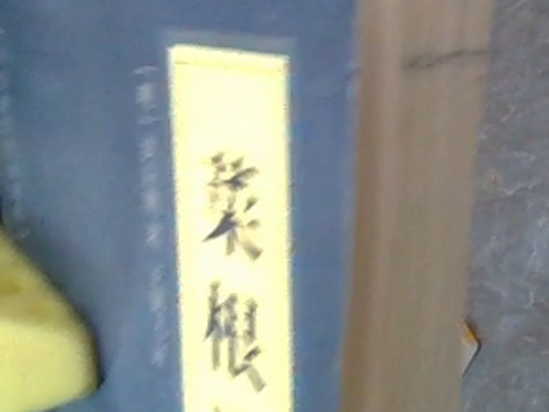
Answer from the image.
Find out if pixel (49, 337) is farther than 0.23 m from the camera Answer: Nope
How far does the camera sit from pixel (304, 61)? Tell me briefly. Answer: Around 0.101 m.
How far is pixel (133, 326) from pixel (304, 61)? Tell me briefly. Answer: ~0.075 m
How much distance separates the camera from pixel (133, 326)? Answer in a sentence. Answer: The camera is 0.153 m from pixel (133, 326).
